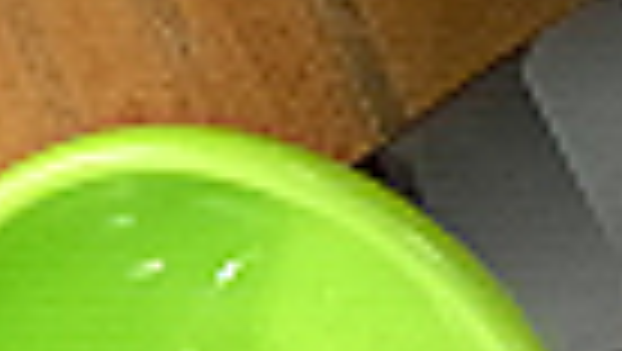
How far does the spot at <256, 229> lie from the point of view of this shot?
A: 16 cm
B: 8 cm
C: 4 cm
A
How far away does the spot at <446, 346> sit from the point where this was shot?
A: 34 cm
B: 15 cm
C: 23 cm
B
Quick check: how far is the spot at <383, 121> from the spot at <121, 49>?
A: 48 cm
B: 32 cm
A
Range to the spot at <112, 58>?
A: 226 cm
B: 129 cm
B
What's the length of the vector from the spot at <446, 346> to the spot at <112, 58>?
A: 58 cm
B: 120 cm
B
I'd like the distance from the camera to the spot at <383, 121>.
A: 99 cm
B: 46 cm
C: 22 cm
D: 10 cm
A
What's the distance between the spot at <356, 310> and the spot at <563, 4>?
A: 73 cm
B: 114 cm
C: 179 cm
A
Depth order question: does the spot at <356, 310> come after the spot at <121, 49> going away from the camera?
A: Yes
B: No
B
